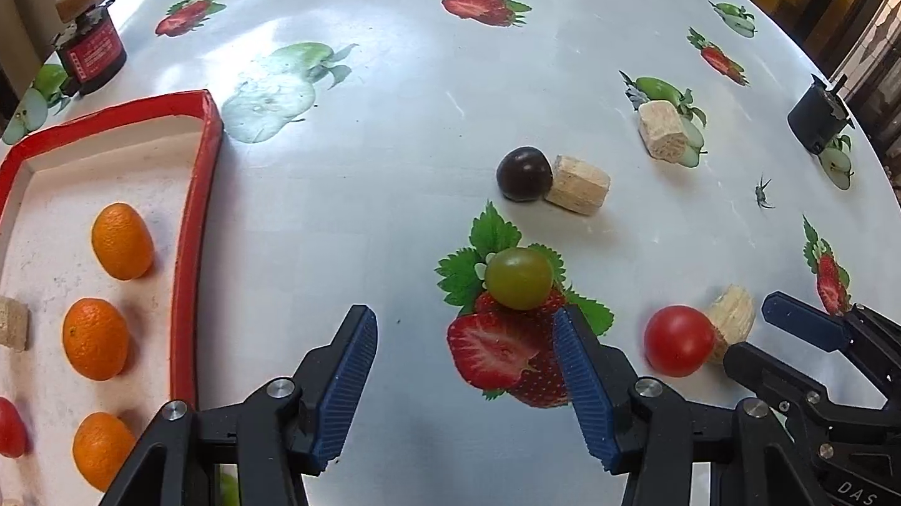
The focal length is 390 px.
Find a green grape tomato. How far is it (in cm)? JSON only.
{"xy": [519, 277], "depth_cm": 14.7}
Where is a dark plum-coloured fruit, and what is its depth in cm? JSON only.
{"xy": [524, 173], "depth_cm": 17.1}
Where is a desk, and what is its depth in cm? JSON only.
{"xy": [390, 67], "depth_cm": 22.8}
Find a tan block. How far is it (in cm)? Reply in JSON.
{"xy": [577, 185], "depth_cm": 17.3}
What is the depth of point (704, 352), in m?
0.134
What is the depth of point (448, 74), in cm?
23.0
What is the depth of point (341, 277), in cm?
15.6
